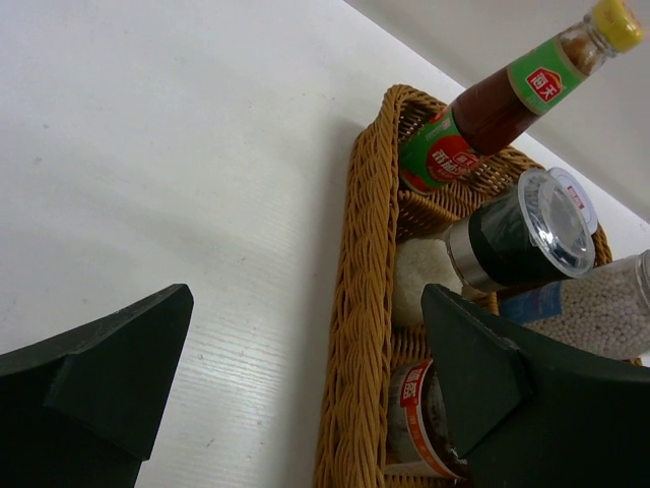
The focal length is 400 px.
### Figure out whether the red sauce bottle at pixel (488,107) or the surface at (22,253) is nearer the camera.
surface at (22,253)

### Which one is less deep in the scene, the grinder at pixel (518,239) or the surface at (297,41)?
grinder at pixel (518,239)

### Distance, the red sauce bottle at pixel (488,107) to the grinder at pixel (518,239)? (in mm) Number only.
121

### whats closer to the camera the surface at (84,433) or the red-labelled spice jar at pixel (421,417)
surface at (84,433)

### Which is the far one, the surface at (293,158) or the surface at (170,268)?
surface at (293,158)

### Judging from the image, how far is the red-labelled spice jar at pixel (421,417) from the surface at (22,253)? (in mm) Number only.
218

